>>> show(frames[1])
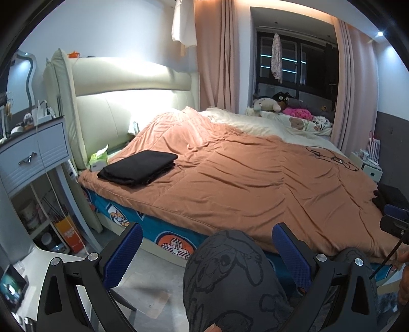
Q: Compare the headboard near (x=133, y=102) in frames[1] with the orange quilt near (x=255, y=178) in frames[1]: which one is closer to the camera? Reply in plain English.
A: I'd say the orange quilt.
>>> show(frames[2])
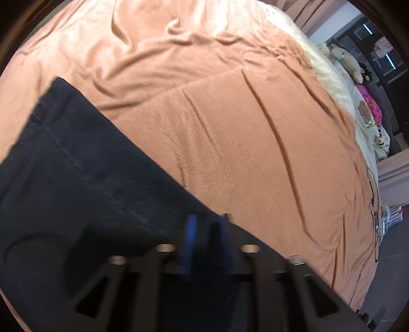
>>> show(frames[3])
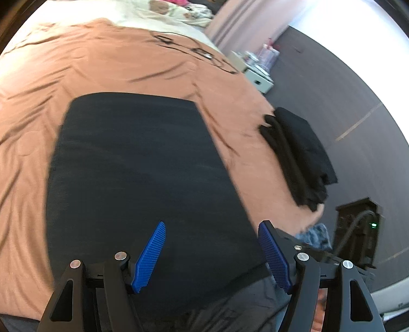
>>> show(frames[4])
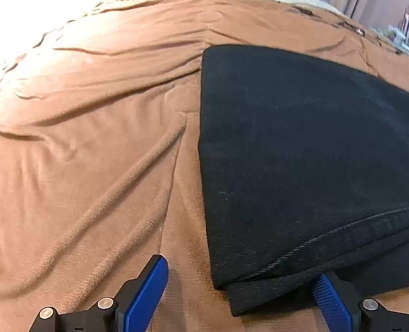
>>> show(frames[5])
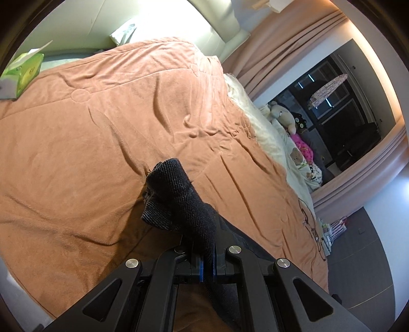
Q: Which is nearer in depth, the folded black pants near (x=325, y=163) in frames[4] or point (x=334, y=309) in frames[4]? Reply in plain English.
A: Point (x=334, y=309) in frames[4] is closer to the camera.
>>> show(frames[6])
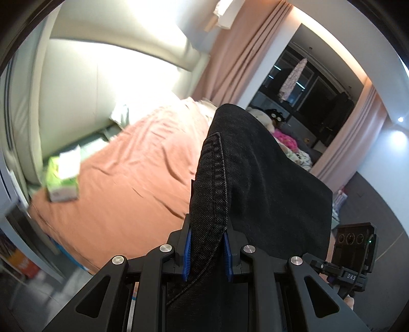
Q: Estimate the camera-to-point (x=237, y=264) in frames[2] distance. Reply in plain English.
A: It's roughly 2.6 in from the lens.
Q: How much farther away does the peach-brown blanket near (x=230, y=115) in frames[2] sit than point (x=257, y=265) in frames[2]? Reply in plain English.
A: That's about 4.4 in.
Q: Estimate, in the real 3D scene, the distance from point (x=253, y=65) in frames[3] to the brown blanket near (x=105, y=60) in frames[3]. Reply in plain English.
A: I get 52.7 in.
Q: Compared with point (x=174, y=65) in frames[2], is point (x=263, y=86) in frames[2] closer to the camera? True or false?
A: False.
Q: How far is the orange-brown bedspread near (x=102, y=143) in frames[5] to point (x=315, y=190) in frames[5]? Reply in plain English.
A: About 79.3 in.
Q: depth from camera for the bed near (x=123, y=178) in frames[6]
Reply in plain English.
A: Maybe 18.0 in.
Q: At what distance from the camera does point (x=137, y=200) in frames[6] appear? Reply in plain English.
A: The camera is 17.0 in from point (x=137, y=200) in frames[6].
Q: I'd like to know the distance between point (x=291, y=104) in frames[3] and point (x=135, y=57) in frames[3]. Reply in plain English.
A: Around 52.5 in.
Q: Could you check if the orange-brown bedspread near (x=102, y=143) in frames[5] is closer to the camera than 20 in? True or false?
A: True.
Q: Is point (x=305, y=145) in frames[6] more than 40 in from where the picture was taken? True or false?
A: True.
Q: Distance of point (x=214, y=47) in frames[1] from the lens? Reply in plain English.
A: Somewhere near 55.5 in.
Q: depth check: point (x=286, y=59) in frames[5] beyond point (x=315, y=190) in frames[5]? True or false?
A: False.
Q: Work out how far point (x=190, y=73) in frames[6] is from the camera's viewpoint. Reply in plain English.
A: Depth: 50.4 in.
